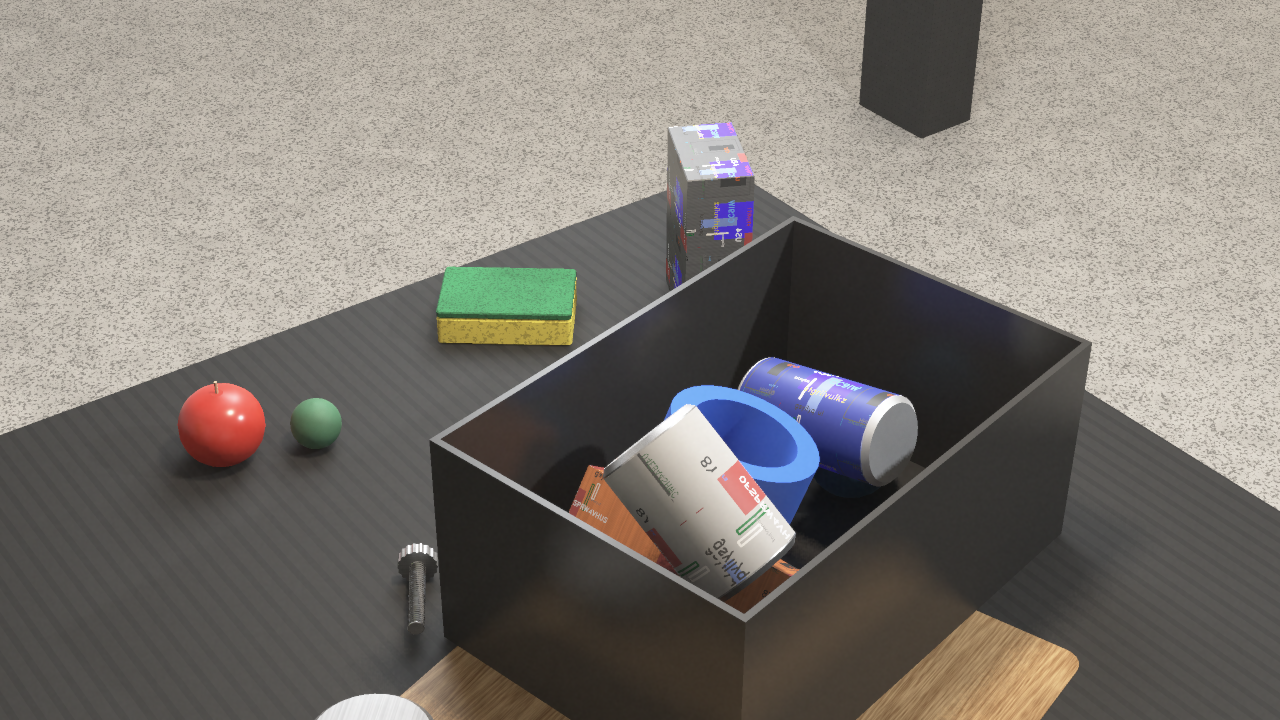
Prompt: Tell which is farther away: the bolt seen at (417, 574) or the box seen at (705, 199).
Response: box

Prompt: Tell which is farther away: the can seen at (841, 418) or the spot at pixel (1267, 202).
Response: spot at pixel (1267, 202)

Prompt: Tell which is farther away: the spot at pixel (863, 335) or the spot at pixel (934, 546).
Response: spot at pixel (863, 335)

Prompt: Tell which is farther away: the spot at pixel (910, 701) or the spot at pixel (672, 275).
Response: spot at pixel (672, 275)

